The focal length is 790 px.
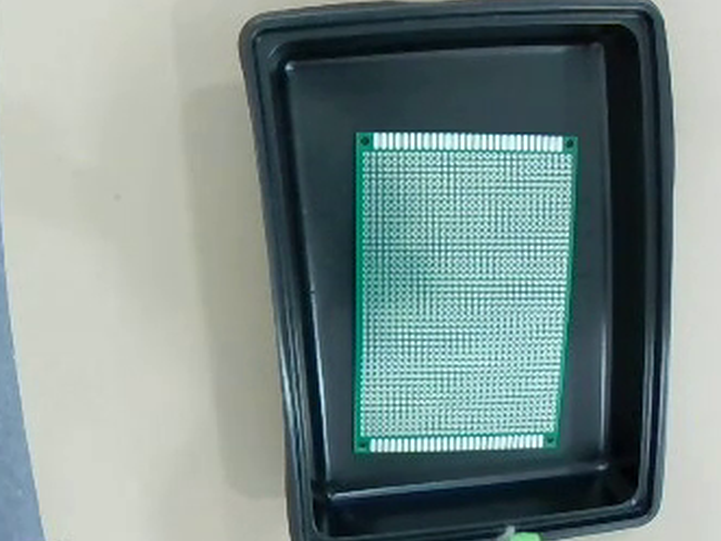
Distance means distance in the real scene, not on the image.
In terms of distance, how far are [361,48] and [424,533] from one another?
17.2 cm

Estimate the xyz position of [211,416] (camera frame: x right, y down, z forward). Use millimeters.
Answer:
(-56, 55, 288)

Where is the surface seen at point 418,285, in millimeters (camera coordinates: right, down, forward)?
(21, 5, 281)

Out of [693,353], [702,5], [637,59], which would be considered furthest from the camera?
[693,353]

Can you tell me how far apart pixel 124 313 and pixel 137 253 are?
0.93 inches

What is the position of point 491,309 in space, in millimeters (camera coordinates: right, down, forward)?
(48, 14, 284)

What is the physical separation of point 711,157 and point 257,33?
174 millimetres

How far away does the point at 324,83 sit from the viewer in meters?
0.263

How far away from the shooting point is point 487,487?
0.973ft

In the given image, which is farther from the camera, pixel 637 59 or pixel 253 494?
pixel 253 494

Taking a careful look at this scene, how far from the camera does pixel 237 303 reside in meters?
0.280

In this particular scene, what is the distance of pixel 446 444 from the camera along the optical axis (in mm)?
295

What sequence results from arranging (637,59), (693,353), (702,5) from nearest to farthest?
(637,59) < (702,5) < (693,353)

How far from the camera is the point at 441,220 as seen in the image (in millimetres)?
276

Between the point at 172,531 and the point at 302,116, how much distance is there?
171 mm

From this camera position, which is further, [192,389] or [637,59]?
[192,389]

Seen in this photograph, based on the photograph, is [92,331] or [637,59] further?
[92,331]

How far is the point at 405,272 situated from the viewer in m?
0.279

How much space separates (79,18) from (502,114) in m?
0.152

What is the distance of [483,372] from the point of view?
28.9cm

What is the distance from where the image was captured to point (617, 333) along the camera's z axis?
0.282m

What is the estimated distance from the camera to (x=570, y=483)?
0.293m

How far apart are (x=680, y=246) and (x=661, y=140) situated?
2.14 inches
